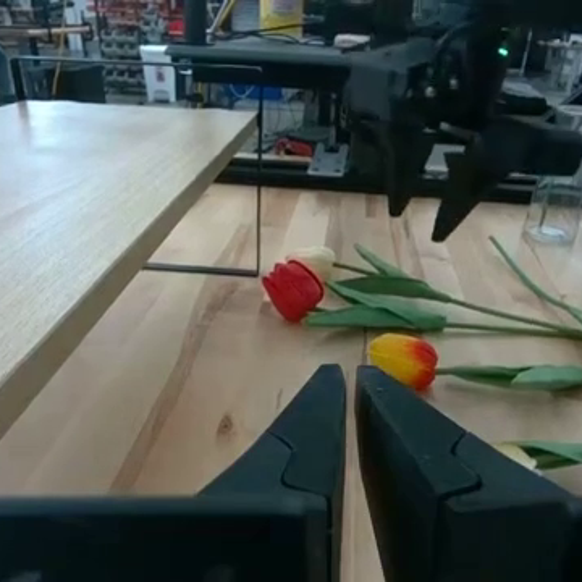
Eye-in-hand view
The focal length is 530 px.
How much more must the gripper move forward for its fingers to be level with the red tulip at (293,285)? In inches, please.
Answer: 11.4 in
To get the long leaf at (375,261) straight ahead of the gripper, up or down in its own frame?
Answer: Down
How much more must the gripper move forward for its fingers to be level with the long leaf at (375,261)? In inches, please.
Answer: 14.8 in
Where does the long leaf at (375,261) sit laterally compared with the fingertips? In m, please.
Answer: Right: 0.056 m
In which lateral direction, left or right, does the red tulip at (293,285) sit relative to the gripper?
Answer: Left
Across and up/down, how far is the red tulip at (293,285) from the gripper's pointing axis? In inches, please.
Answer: Left: 0.8 in and down: 3.0 in
